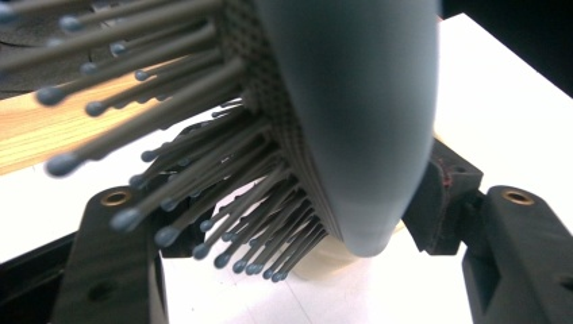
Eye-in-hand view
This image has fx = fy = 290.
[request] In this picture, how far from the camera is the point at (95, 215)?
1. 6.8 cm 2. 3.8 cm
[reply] 1
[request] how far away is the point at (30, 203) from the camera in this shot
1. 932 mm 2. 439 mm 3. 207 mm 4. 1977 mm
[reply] 3
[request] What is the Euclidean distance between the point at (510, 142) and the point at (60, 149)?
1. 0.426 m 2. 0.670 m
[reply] 1
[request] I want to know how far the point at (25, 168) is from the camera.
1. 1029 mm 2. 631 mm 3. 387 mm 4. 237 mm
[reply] 4
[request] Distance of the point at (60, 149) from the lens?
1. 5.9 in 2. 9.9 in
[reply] 2
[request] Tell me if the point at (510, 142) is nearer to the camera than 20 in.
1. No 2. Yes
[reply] 2
